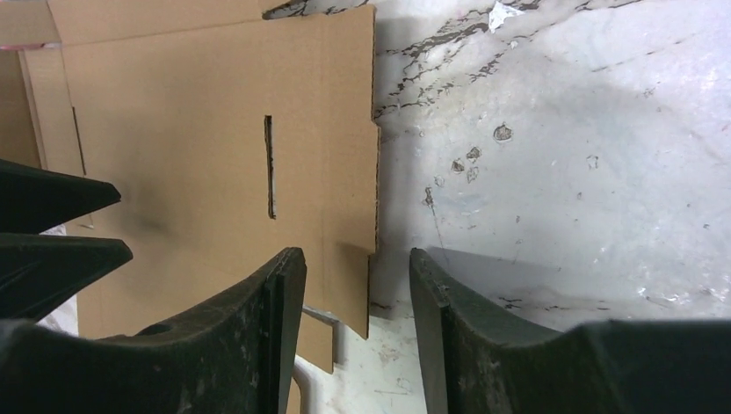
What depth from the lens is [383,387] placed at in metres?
0.172

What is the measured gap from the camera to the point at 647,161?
0.354 ft

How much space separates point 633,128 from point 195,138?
19.9 centimetres

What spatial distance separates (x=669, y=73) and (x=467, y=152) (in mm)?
60

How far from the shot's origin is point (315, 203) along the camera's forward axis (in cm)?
17.2

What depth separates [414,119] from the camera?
14.3 cm

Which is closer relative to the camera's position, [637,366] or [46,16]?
[637,366]

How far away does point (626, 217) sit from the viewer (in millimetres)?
113

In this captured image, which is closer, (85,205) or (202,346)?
(202,346)

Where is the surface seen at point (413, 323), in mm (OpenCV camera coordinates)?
(20, 49, 158)

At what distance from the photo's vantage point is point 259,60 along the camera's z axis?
17.6 cm

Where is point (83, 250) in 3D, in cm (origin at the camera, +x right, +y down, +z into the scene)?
(-13.8, 2.1, 18.6)

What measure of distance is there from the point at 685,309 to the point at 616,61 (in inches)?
2.95

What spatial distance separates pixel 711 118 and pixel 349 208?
11.9 centimetres

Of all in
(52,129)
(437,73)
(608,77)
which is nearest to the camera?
(608,77)

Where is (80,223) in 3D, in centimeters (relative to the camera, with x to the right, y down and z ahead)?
(-22.8, 1.3, 30.5)

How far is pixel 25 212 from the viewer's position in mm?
221

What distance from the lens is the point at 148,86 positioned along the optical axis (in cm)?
22.6

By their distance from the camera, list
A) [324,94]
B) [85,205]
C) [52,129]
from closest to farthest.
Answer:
[324,94] → [85,205] → [52,129]

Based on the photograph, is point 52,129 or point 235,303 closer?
point 235,303

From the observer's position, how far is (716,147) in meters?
0.099

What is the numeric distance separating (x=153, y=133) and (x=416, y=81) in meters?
0.172

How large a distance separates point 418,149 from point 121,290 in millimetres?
264
